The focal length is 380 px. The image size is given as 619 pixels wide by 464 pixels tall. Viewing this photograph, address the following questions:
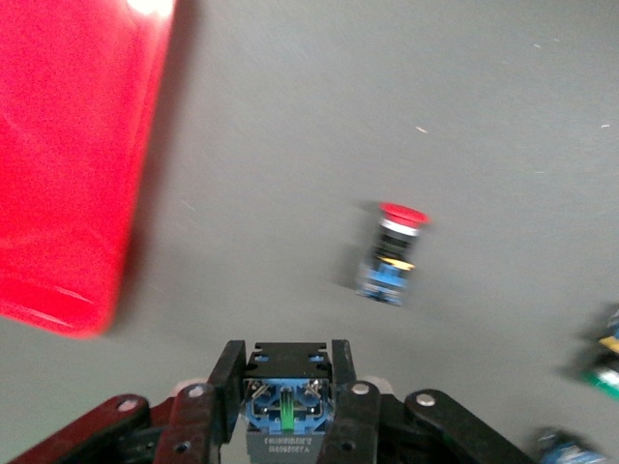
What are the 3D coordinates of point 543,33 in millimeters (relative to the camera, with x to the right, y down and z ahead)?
(176, -155, 284)

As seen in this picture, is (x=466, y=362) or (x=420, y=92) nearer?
(x=420, y=92)

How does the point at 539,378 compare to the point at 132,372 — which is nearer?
the point at 539,378

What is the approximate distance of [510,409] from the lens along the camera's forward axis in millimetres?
356

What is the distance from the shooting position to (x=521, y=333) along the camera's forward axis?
13.32 inches

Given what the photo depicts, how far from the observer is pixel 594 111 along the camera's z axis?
29.4 centimetres

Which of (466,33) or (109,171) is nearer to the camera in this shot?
(466,33)

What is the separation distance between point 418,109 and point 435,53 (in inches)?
1.71

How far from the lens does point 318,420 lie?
147 mm

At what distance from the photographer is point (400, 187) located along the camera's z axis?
31.7 centimetres

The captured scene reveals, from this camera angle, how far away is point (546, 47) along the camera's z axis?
0.286m

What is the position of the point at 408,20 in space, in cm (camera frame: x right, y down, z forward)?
(7.4, -16.7, 28.8)

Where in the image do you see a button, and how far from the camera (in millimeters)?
(287,406), 145 millimeters

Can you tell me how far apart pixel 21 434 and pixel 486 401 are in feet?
1.581

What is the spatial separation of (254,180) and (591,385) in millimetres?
361

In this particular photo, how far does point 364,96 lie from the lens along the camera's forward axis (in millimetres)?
302

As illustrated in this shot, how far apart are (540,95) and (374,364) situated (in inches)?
10.63

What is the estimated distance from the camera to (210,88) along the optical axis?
307mm
